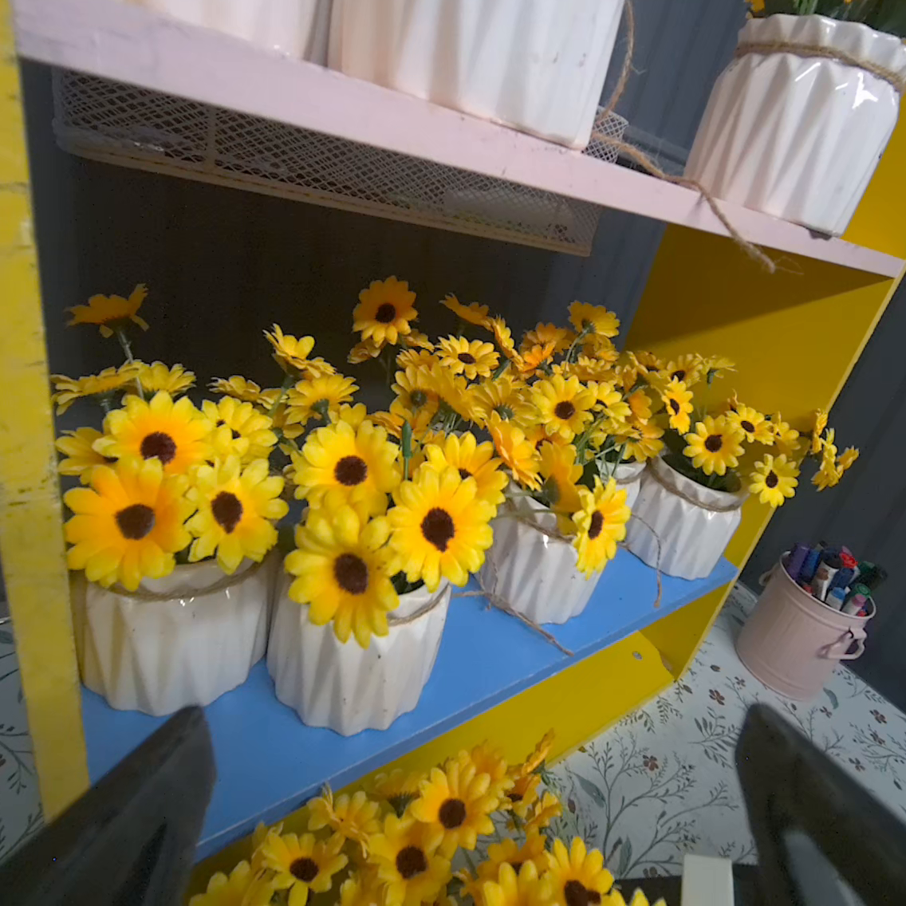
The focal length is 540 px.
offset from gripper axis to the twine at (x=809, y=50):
Right: 6 in, then up: 5 in.
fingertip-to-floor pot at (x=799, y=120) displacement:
Right: 6 in, then up: 4 in, then forward: 9 in.
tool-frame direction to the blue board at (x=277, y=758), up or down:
Down.
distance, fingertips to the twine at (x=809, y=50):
12 in.
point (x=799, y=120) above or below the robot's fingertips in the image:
Above.
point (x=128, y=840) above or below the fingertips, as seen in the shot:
Below.
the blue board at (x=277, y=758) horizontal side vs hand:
Left.
